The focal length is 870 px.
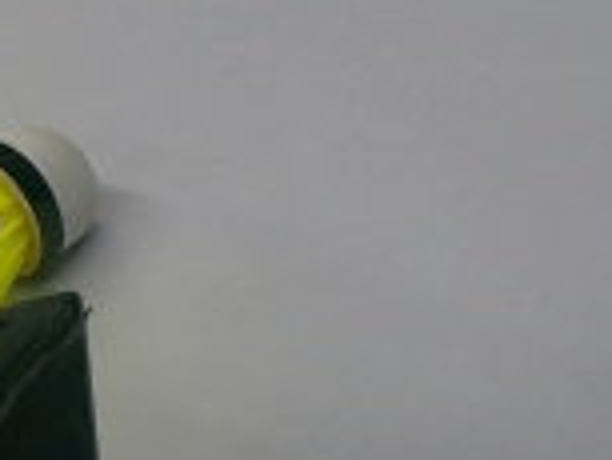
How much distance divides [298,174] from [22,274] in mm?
60

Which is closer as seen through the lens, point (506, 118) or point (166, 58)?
point (506, 118)

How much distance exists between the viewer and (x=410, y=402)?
14.3 cm

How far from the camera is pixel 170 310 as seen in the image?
166 mm

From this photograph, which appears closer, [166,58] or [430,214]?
[430,214]

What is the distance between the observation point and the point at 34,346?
8.4 cm

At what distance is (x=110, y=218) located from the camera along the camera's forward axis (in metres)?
0.188

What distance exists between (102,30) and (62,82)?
24 millimetres

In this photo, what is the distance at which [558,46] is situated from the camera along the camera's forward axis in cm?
20.8

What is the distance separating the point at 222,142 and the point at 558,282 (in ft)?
0.275

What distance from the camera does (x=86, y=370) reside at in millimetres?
92

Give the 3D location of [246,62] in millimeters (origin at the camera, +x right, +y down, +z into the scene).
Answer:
(-15, -42, 222)

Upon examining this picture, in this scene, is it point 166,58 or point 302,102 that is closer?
point 302,102

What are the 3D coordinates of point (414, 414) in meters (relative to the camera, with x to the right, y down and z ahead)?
(0.018, 0.030, 0.141)

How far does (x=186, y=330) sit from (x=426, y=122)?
7.3 cm

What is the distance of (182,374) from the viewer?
0.155 m

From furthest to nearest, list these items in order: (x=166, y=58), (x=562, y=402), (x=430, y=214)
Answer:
(x=166, y=58), (x=430, y=214), (x=562, y=402)

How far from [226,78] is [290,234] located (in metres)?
0.060

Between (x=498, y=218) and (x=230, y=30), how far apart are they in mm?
99

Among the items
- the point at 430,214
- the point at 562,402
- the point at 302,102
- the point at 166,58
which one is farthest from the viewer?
the point at 166,58

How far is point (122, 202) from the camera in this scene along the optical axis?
191mm

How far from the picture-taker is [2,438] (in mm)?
74

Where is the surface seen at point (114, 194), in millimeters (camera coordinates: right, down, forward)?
(-42, -8, 193)
